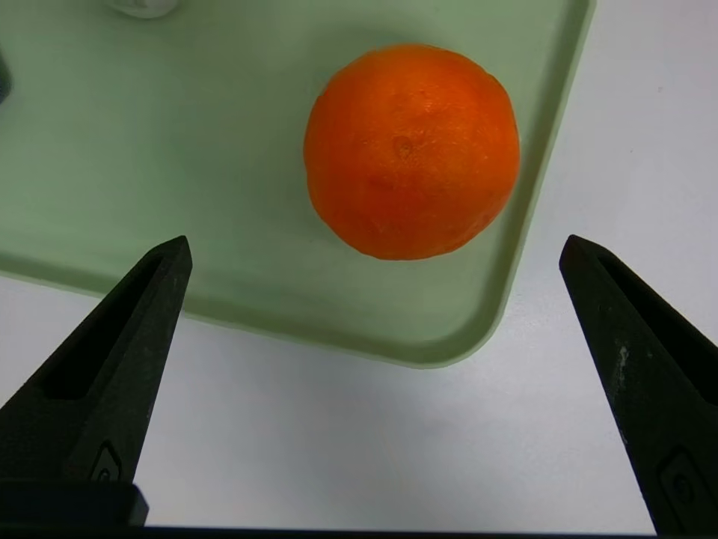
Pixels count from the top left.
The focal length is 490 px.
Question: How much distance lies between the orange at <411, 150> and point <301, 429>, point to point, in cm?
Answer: ~15.5 centimetres

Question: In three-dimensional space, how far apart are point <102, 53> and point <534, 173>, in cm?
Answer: ~19.0 centimetres

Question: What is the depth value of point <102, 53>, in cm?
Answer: ~20.1 centimetres

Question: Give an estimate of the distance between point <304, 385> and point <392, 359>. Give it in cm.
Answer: ~4.5 centimetres

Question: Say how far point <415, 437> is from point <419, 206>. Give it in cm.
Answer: ~13.7 centimetres

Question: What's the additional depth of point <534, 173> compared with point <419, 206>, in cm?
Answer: ~6.1 centimetres

